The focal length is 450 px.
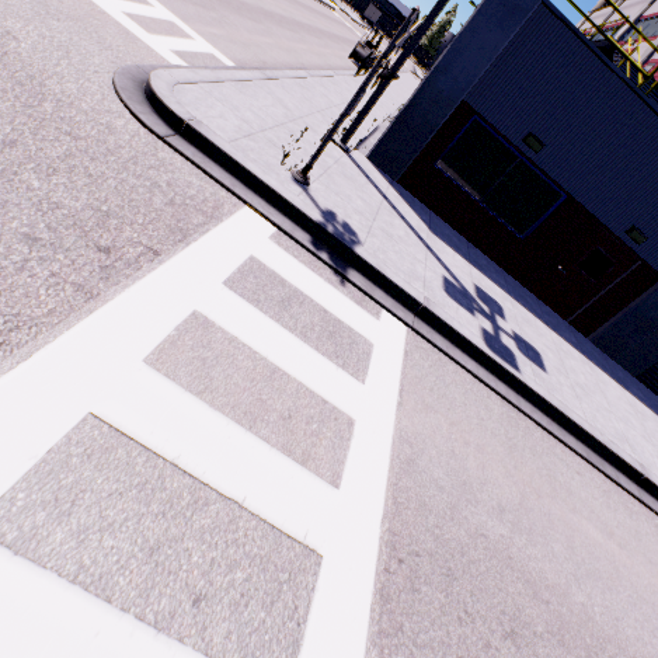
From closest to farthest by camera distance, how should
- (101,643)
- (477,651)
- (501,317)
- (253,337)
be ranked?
(101,643) → (477,651) → (253,337) → (501,317)

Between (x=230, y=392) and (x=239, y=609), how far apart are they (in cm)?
155

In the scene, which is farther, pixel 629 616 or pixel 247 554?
pixel 629 616

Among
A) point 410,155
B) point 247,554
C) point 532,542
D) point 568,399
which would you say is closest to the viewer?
point 247,554

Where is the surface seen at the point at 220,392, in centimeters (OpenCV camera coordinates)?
(-87, 50, 382)

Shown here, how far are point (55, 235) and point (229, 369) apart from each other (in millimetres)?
1818

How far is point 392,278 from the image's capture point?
6.71 m

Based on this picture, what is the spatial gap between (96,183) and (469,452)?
5.03 metres

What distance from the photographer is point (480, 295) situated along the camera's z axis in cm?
888

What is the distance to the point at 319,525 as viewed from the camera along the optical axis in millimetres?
3537

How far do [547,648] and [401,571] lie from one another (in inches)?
64.9

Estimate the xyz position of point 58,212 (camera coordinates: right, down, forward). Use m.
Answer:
(-2.36, -1.04, 4.09)

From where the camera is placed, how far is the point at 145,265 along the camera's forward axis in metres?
4.27

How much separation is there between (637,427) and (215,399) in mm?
9408

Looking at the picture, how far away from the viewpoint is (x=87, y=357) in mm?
3354

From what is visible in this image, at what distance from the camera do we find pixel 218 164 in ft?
20.7

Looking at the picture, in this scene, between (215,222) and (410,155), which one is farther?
(410,155)

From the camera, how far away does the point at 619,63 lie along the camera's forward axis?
15.4 metres

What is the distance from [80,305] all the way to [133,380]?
0.75 m

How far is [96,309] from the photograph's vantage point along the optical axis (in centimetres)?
365

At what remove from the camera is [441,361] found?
651 centimetres

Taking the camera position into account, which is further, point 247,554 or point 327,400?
point 327,400

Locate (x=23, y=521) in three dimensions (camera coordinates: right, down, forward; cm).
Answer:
(-155, 97, 255)
